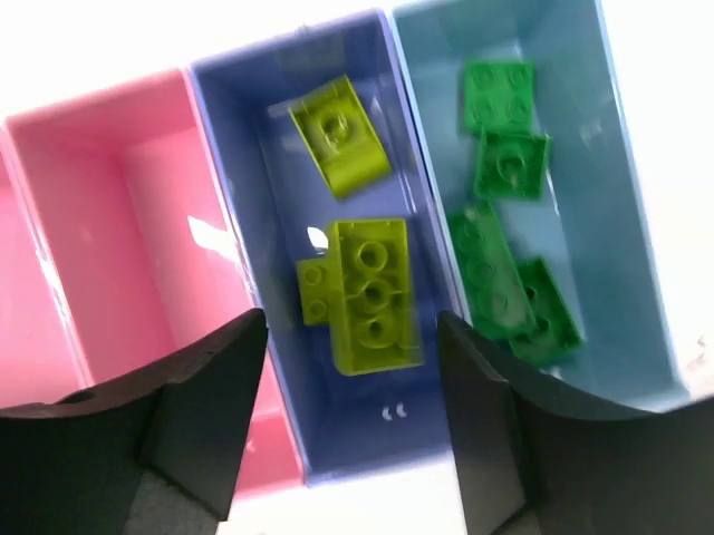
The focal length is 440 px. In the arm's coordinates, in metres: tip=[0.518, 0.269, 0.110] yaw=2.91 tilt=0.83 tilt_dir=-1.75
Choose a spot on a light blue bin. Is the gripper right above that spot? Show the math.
Light blue bin: at (626, 167)
Going straight down, the gripper lands at: (360, 303)
Error right in the picture ≈ 0.100 m
Error up in the picture ≈ 0.054 m
Picture right, in the arm's axes = (cos(yaw), sin(yaw)) = (cos(2.91), sin(2.91)) = (-0.973, 0.230)
Picture up, in the arm's axes = (-sin(yaw), cos(yaw)) = (-0.230, -0.973)
Move = error right * picture right + error up * picture up = 0.100 * (-0.973, 0.230) + 0.054 * (-0.230, -0.973) = (-0.110, -0.030) m
Target = tip + move = (0.518, 0.269) + (-0.110, -0.030) = (0.408, 0.239) m
Distance to move = sqrt((-0.110)^2 + (-0.030)^2) = 0.114 m
Lined up (within 0.02 m)? 0.114 >= 0.02, so no
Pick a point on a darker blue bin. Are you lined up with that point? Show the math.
Darker blue bin: at (235, 123)
Going straight down, the gripper lands at: (360, 303)
Error right in the picture ≈ -0.054 m
Error up in the picture ≈ 0.078 m
Picture right, in the arm's axes = (cos(yaw), sin(yaw)) = (cos(2.91), sin(2.91)) = (-0.973, 0.230)
Picture up, in the arm's axes = (-sin(yaw), cos(yaw)) = (-0.230, -0.973)
Move = error right * picture right + error up * picture up = -0.054 * (-0.973, 0.230) + 0.078 * (-0.230, -0.973) = (0.035, -0.088) m
Target = tip + move = (0.518, 0.269) + (0.035, -0.088) = (0.553, 0.181) m
Distance to move = sqrt(0.035^2 + (-0.088)^2) = 0.095 m
Lined up (within 0.02 m)? 0.095 >= 0.02, so no
